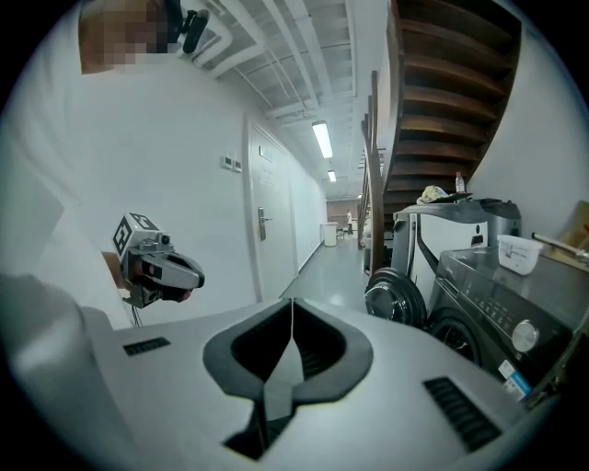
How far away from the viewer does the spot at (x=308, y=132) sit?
around 225 cm
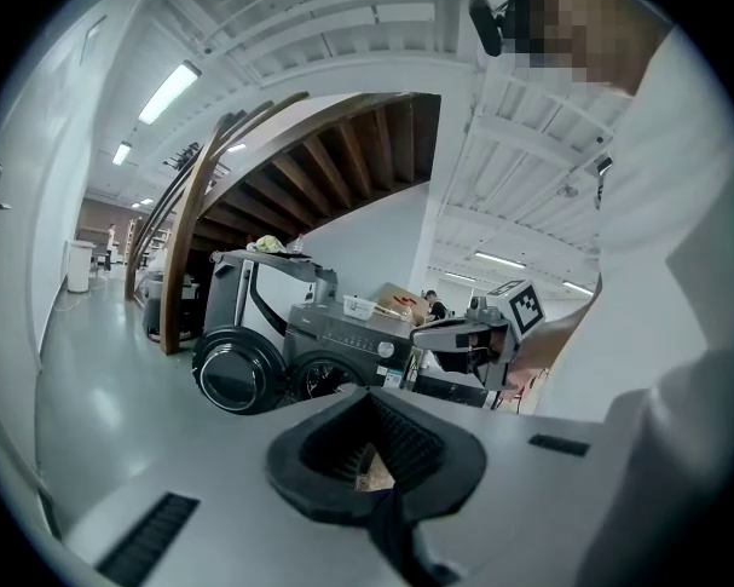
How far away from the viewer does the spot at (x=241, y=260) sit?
around 99 cm
